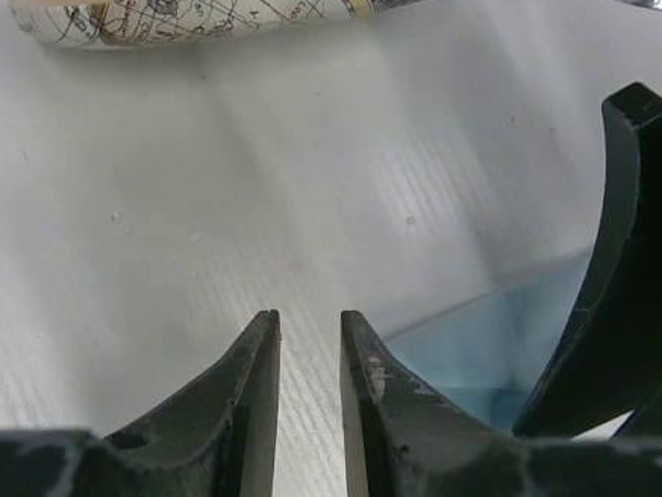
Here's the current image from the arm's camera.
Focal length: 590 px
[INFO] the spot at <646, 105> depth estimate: 14.7 cm.
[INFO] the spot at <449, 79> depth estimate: 24.2 cm.
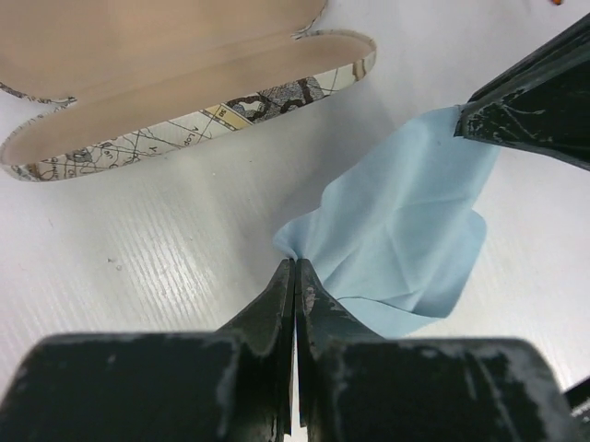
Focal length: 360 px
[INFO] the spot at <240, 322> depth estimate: 8.3 cm.
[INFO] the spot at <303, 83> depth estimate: 13.9 cm.
